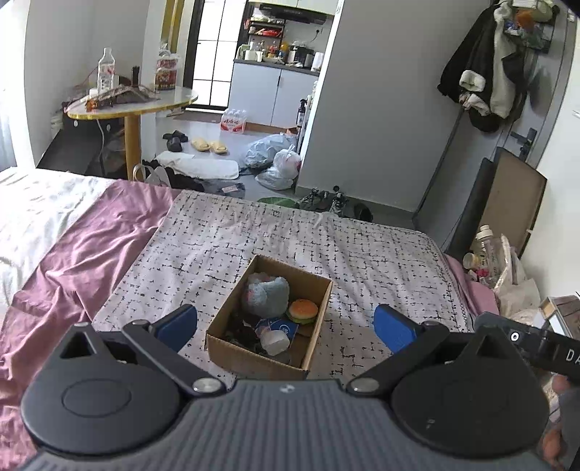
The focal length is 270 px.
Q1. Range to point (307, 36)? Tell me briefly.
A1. Measured from the camera, point (307, 36) is 224.8 centimetres away.

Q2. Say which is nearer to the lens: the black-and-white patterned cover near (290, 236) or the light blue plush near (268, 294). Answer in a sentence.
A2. The black-and-white patterned cover near (290, 236) and the light blue plush near (268, 294) differ in depth, and the closer of them is the light blue plush.

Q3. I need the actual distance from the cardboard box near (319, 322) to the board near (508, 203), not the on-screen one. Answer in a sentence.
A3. The straight-line distance between the cardboard box near (319, 322) and the board near (508, 203) is 88.9 centimetres.

